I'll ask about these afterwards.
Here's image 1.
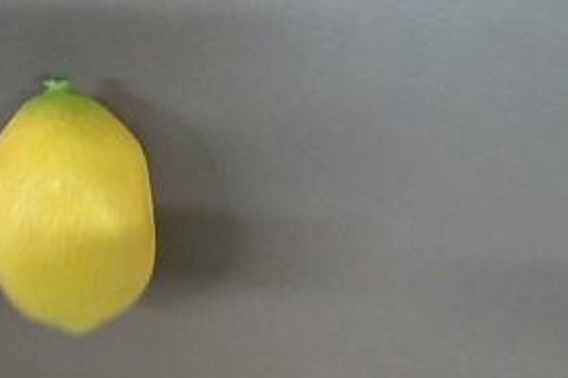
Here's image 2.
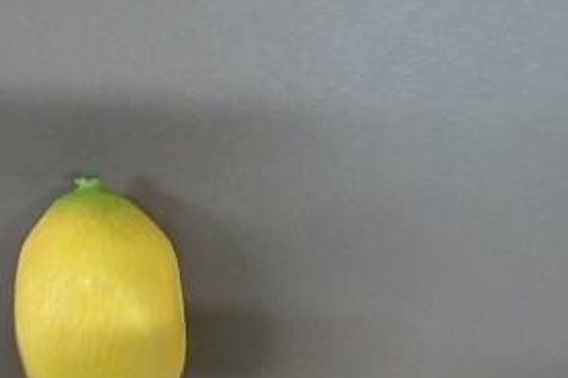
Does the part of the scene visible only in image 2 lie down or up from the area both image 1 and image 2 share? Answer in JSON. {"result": "up"}
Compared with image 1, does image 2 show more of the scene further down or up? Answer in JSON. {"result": "up"}
